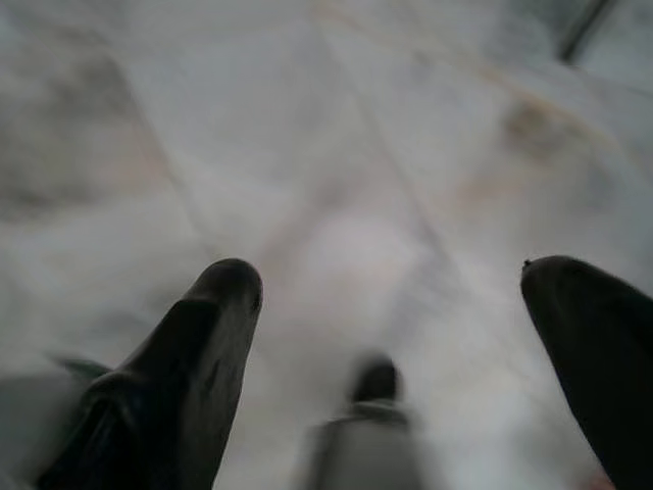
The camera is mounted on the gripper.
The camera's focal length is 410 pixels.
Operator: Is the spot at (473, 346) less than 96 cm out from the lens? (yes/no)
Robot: yes
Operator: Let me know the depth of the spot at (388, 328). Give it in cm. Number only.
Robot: 57.0
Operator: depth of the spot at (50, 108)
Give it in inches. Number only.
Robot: 28.2
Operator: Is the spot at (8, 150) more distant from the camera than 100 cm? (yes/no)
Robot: no
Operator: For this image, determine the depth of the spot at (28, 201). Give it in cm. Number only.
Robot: 70.6
